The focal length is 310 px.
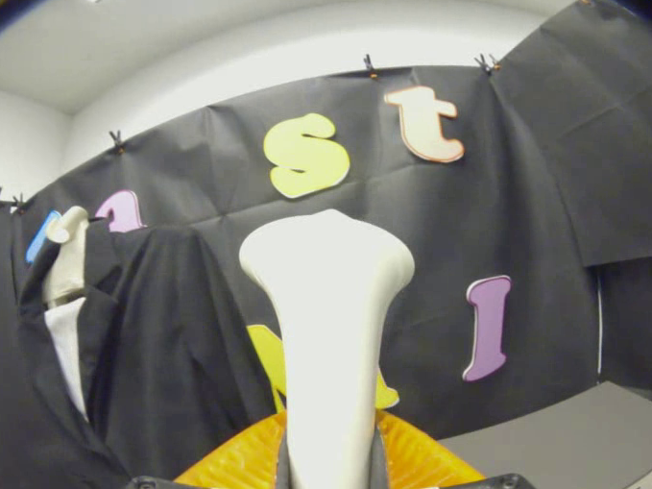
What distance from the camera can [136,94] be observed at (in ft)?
3.216

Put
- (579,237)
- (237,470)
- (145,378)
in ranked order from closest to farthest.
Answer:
(237,470) → (145,378) → (579,237)

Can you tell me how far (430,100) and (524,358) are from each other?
0.799 m

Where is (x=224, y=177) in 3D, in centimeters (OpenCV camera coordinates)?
(-25.9, -20.4, 75.1)

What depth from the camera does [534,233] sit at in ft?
2.101

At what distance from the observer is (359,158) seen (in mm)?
713

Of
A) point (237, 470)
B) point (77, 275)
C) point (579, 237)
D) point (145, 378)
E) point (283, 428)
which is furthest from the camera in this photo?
point (579, 237)

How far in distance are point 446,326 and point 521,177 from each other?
0.474 m

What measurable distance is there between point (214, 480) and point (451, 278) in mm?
669

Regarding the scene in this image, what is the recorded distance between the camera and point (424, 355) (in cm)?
63.2

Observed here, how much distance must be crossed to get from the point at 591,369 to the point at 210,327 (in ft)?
3.096

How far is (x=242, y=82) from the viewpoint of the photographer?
84.8 centimetres

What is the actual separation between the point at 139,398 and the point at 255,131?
2.396 feet

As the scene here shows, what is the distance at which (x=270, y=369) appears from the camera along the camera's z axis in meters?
0.626

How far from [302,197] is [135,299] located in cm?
48.6

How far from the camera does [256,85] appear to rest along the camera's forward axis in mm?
833

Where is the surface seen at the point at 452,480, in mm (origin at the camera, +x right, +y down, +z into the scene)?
(40, 81, 61)

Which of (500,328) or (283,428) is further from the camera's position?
(500,328)

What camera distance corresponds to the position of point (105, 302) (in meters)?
0.278

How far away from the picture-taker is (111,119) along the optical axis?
979 millimetres

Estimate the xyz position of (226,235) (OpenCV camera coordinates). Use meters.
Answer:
(-0.240, -0.029, 0.723)

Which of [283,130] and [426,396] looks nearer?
[426,396]
